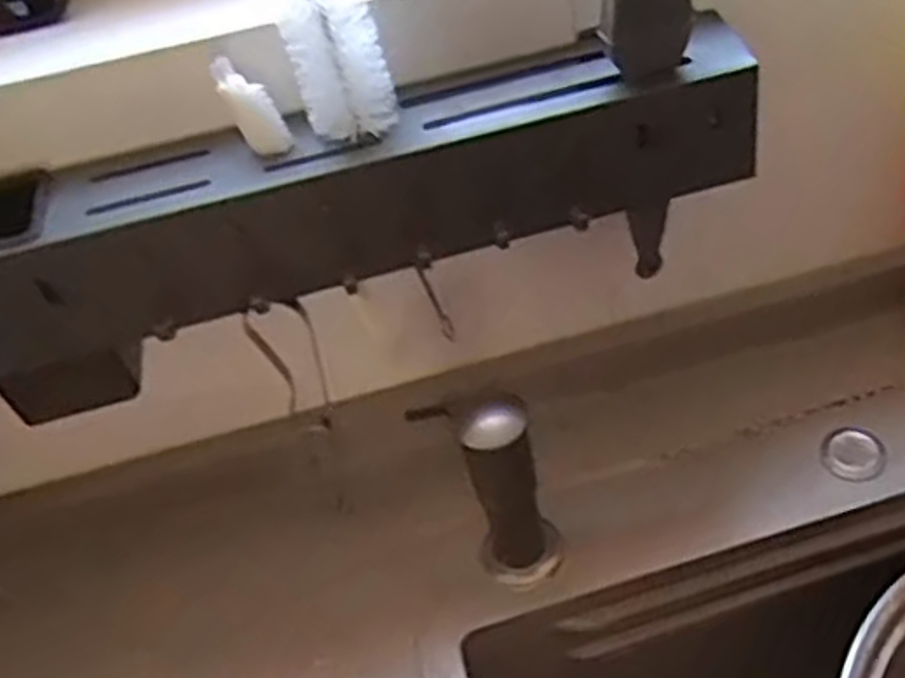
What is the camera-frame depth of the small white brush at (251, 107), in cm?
45.0
